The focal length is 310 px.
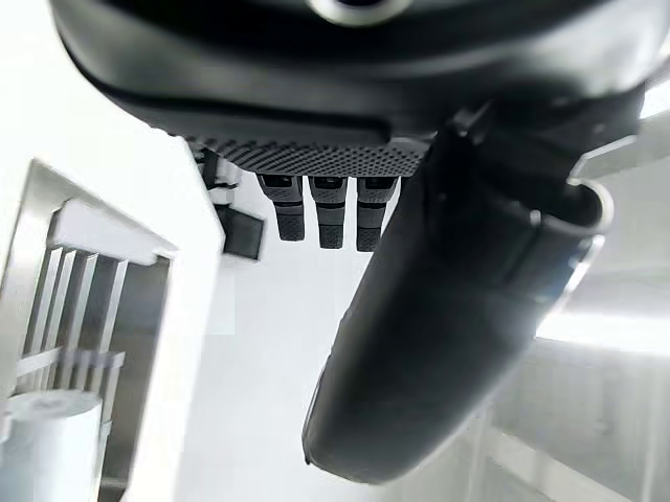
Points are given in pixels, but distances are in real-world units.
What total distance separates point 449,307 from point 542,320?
0.62 inches

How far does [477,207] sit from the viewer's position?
0.04 meters

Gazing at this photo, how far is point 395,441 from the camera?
0.06 meters

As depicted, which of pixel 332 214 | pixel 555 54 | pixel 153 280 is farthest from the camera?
pixel 153 280

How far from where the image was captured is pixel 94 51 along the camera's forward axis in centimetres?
4.3

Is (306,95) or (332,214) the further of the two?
(332,214)

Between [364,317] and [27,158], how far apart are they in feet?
0.71

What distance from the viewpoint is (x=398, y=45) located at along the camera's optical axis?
3.8cm

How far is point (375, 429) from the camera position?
64mm

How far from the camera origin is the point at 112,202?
0.914 feet

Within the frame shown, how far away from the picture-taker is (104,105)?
23.3 cm

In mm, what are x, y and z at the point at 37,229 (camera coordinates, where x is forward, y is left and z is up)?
(185, 187, 23)

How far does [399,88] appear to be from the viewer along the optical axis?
43mm

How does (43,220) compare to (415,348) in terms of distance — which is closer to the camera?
(415,348)

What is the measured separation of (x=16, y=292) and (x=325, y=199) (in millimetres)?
187

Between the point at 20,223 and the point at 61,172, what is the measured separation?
46 millimetres

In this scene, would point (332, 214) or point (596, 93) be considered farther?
point (332, 214)

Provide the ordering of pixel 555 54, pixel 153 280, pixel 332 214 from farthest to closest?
pixel 153 280, pixel 332 214, pixel 555 54

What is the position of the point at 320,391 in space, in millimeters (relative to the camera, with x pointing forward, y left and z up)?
(73, 7, -29)

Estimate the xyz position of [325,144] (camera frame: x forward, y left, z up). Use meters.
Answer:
(0.058, 0.005, 0.023)

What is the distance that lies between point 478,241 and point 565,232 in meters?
0.01

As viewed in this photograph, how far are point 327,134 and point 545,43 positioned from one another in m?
0.03

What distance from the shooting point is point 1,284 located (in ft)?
0.53
